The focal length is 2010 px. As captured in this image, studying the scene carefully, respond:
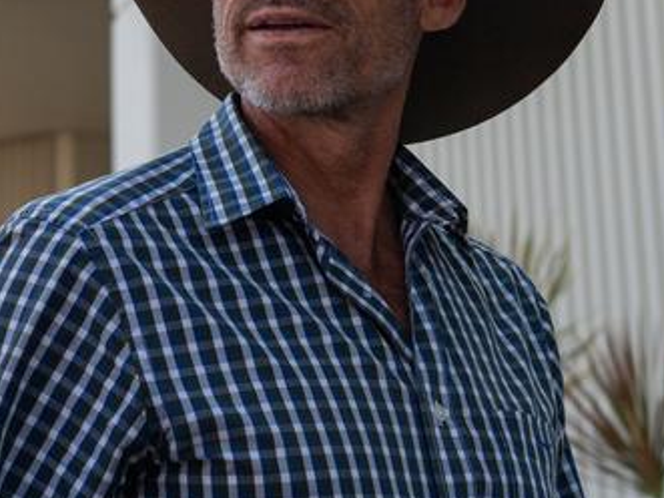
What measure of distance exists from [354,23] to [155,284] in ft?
1.53

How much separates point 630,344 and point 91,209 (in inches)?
125

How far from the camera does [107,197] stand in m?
2.00

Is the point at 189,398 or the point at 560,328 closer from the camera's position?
the point at 189,398

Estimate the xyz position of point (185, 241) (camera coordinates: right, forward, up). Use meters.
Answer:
(-0.15, 2.02, 0.01)

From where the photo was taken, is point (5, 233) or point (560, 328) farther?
point (560, 328)

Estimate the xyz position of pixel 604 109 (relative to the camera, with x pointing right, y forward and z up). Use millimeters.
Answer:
(740, 5423, 378)

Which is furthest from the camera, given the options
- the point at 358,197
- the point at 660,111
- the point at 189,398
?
the point at 660,111

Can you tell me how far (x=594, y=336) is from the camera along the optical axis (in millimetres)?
5043

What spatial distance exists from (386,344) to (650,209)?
321 centimetres

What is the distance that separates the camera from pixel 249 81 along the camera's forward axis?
221 centimetres

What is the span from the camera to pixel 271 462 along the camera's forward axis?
190cm

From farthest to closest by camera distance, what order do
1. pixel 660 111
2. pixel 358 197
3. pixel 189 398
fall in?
pixel 660 111 > pixel 358 197 > pixel 189 398

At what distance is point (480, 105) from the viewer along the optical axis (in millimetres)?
2698

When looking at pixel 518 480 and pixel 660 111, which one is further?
pixel 660 111

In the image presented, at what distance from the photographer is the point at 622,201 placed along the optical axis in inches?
209

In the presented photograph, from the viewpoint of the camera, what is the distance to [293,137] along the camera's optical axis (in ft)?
7.39

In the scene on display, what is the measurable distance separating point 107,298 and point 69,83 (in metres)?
11.9

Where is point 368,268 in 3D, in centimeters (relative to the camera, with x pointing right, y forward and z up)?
(4, 224, -2)

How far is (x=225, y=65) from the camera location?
2232 mm

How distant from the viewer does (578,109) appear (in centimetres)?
555

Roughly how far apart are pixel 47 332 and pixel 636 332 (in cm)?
342

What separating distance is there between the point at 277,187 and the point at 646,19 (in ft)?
10.9
